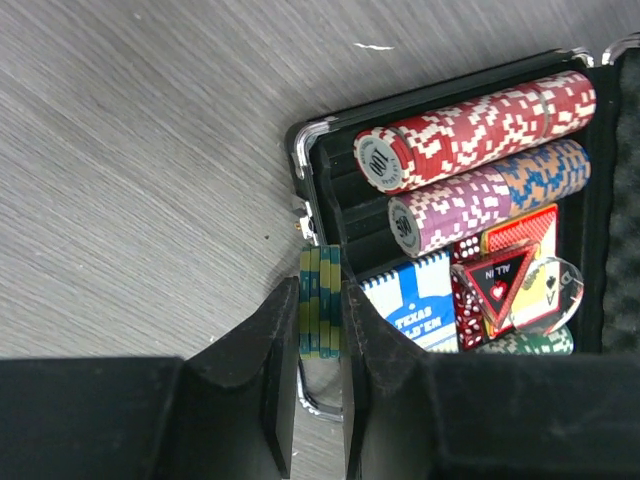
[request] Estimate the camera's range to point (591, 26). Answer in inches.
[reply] I'd estimate 12.0 in.
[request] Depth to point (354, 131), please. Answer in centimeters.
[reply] Looks like 24.3 cm.
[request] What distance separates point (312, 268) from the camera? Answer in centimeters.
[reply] 15.3 cm, roughly.
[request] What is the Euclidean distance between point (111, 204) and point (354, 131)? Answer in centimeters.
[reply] Around 13.7 cm.
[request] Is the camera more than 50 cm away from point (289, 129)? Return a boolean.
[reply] false
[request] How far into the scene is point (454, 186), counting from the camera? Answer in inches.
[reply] 10.2 in or so.
